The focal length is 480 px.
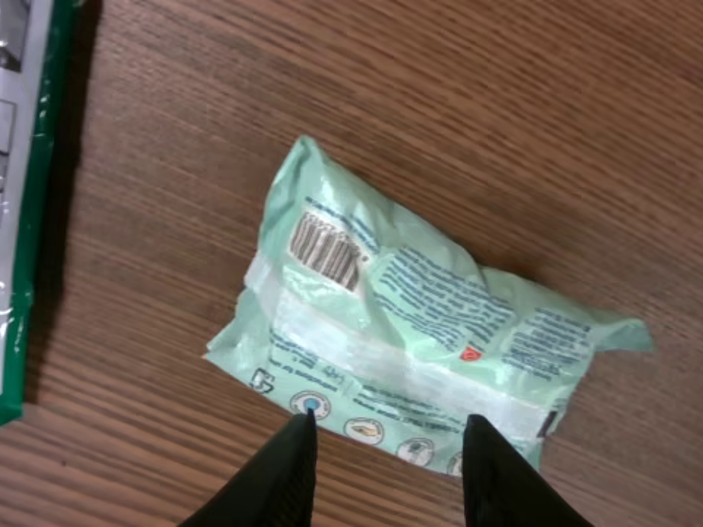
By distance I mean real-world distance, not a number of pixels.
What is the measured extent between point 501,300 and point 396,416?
0.052 meters

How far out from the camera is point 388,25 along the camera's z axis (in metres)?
0.152

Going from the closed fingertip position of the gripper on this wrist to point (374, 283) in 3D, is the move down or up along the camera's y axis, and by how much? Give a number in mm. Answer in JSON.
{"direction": "up", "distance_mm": 29}

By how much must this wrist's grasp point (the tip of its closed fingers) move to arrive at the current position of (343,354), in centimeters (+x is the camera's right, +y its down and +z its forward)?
(-1.0, -0.6, 5.4)

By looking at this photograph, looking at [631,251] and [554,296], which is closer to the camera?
[554,296]

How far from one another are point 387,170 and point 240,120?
5.1 centimetres

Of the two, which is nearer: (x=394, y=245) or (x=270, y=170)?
(x=394, y=245)

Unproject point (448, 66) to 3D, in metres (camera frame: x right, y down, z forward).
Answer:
(0.032, -0.065, 0.153)

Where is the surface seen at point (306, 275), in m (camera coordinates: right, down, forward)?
(-0.013, 0.004, 0.144)

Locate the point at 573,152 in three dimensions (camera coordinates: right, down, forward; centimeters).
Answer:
(7.6, -3.8, 15.7)

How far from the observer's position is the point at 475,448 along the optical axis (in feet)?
0.263

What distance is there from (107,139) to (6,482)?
0.135m

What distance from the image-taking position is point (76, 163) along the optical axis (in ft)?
0.536

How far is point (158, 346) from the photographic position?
17.5cm

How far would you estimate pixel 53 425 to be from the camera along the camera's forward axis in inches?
7.20

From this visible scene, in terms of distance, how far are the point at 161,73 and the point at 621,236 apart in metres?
0.166

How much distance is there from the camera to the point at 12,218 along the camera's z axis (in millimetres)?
156

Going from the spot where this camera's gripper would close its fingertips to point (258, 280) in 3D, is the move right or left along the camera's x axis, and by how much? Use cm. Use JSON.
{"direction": "left", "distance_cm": 3.6}

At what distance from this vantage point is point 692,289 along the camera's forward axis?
0.541 ft

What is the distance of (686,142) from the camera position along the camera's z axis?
0.155 metres

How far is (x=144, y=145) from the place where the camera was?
0.162 metres

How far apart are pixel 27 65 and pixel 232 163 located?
0.063 metres

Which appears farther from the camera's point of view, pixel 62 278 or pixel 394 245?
pixel 62 278

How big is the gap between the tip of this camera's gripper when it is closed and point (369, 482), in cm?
10.3

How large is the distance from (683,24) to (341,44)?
0.373ft
